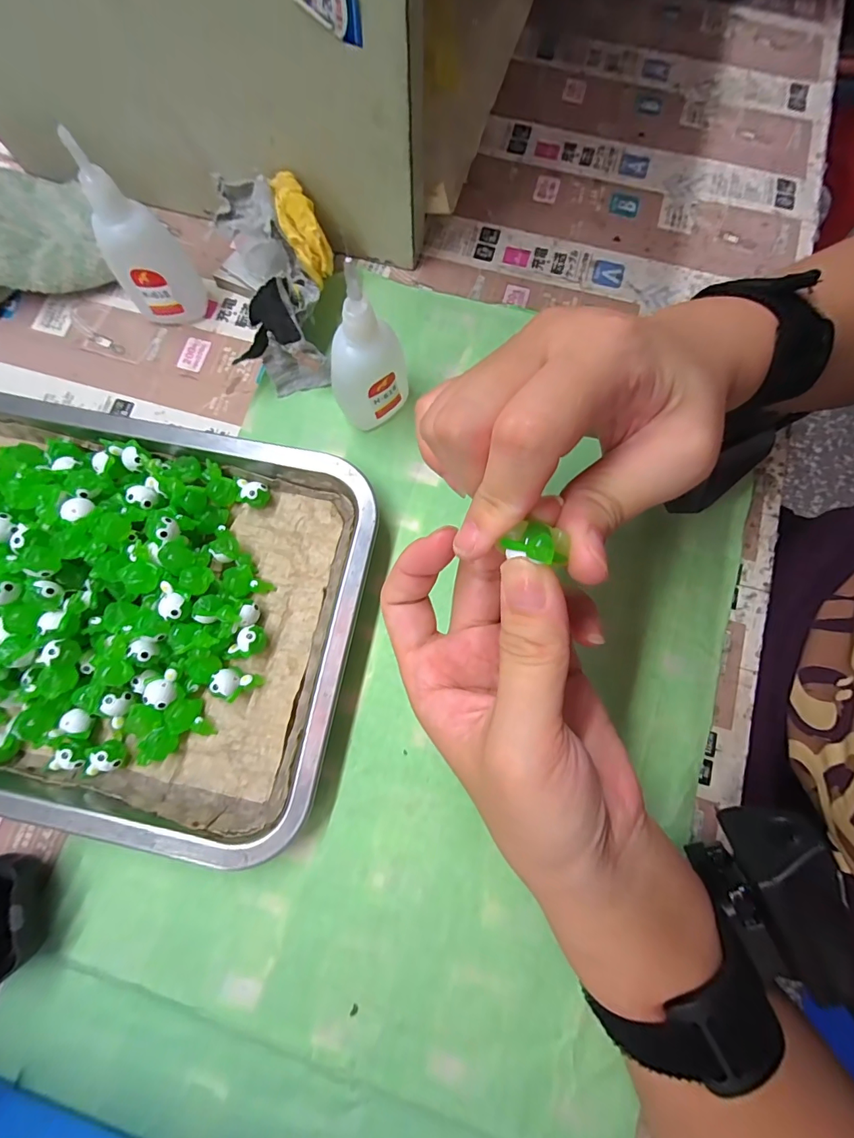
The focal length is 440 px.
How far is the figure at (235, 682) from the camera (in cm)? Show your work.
Endpoints: (208, 684), (262, 684)
True span ≈ 2.8 cm
Span in pixels = 262 - 208 = 54 px
Distance from the camera = focal length · true span / span in pixels = 440 · 2.8 / 54 = 22.8 cm
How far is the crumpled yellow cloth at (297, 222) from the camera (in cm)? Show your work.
Endpoints: (275, 174), (328, 279)
True span ≈ 6.8 cm
Span in pixels = √((328 - 275)² + (279 - 174)²) = 118 px
Distance from the camera = focal length · true span / span in pixels = 440 · 6.8 / 118 = 25.4 cm
